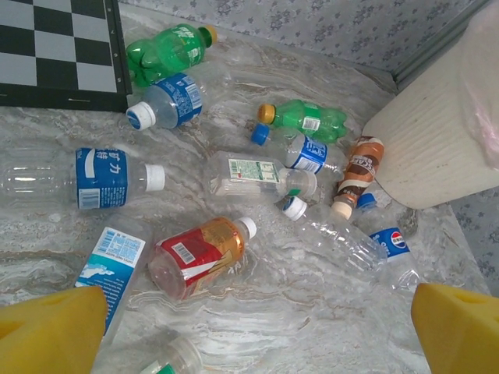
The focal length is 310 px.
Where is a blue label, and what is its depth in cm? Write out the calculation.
Position in the image: (101, 167)
Opposite edges: (101, 149), (101, 207)
Apparent span = 207 − 149 = 58 px
Physical span ≈ 6.0 cm
Distance from the camera = focal length × physical span ÷ apparent span = 310 × 6.0 ÷ 58 = 32.1 cm
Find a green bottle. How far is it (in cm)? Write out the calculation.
Position in the image: (321, 124)
Opposite edges: (299, 130), (308, 102)
Apparent span = √((308 − 299)² + (130 − 102)²) = 29 px
Physical span ≈ 4.9 cm
Distance from the camera = focal length × physical span ÷ apparent span = 310 × 4.9 ÷ 29 = 52.4 cm
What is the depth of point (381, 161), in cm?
57.0
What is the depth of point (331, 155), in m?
0.47
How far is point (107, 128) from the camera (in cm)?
38.8
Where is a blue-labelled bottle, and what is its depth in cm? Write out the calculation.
Position in the image: (181, 97)
Opposite edges: (171, 76), (189, 120)
Apparent span = √((189 − 171)² + (120 − 76)²) = 48 px
Physical span ≈ 5.9 cm
Distance from the camera = focal length × physical span ÷ apparent span = 310 × 5.9 ÷ 48 = 38.1 cm
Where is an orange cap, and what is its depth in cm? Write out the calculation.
Position in the image: (266, 116)
Opposite edges: (266, 104), (266, 123)
Apparent span = 123 − 104 = 19 px
Physical span ≈ 3.0 cm
Distance from the camera = focal length × physical span ÷ apparent span = 310 × 3.0 ÷ 19 = 48.9 cm
